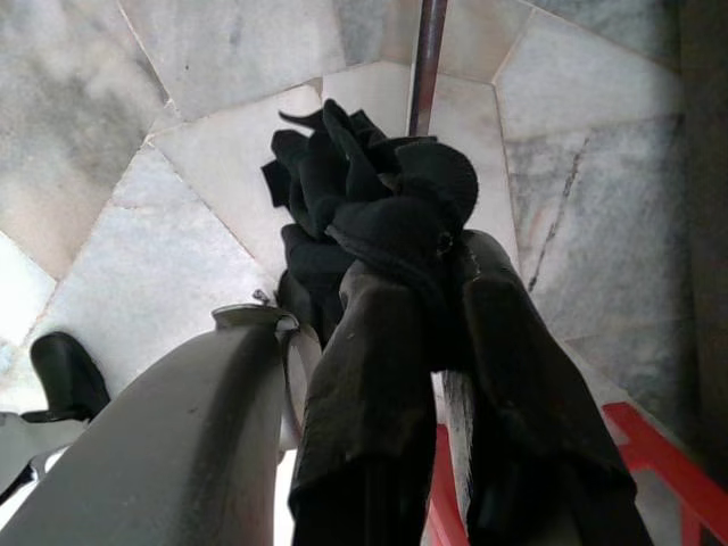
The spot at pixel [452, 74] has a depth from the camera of 63.0 centimetres.
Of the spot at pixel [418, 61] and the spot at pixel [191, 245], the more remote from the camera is the spot at pixel [191, 245].
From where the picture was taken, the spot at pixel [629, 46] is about 64.2 centimetres away.
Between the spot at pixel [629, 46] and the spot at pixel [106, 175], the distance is 74.6 centimetres.
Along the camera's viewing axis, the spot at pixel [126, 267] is 63.7 centimetres out.
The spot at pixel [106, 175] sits 62.4 centimetres from the camera.
